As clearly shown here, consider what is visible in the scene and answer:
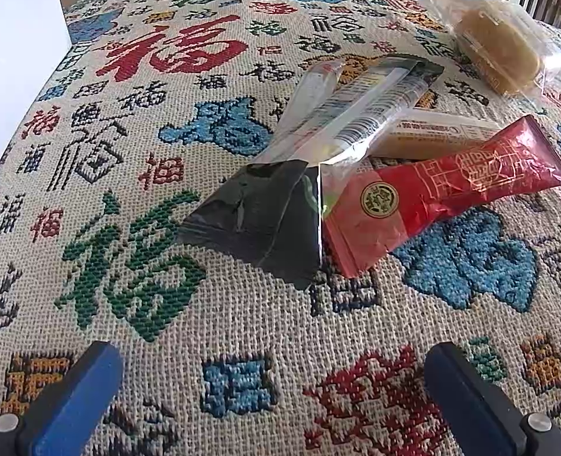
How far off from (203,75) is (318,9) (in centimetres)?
18.9

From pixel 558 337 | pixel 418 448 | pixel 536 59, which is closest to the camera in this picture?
pixel 418 448

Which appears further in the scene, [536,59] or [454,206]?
[536,59]

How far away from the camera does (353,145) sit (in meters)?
0.119

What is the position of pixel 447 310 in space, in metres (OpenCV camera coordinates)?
(0.064, 0.031, 0.123)

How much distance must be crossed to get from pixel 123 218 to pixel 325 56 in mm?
189

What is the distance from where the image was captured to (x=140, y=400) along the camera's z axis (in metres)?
0.101

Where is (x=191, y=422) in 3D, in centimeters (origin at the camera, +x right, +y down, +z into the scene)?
(-2.7, 6.0, 9.8)

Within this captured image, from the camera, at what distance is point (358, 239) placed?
12.8 centimetres

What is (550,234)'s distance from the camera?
14.7 centimetres

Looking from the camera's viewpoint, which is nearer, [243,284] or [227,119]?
[243,284]

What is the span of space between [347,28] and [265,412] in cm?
31.3

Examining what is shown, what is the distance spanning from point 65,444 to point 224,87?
0.680 feet

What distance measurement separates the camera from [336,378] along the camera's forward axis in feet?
0.355

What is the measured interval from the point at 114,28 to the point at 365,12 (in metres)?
0.268

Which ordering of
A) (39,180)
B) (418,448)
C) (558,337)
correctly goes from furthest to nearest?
(39,180) → (558,337) → (418,448)

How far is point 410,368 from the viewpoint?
111 mm

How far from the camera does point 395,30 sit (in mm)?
295

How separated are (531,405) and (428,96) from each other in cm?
19.3

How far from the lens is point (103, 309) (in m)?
0.121

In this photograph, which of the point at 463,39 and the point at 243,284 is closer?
the point at 243,284

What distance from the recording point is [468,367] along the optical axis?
0.086 meters

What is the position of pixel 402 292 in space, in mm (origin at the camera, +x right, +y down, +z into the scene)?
(46, 24, 128)
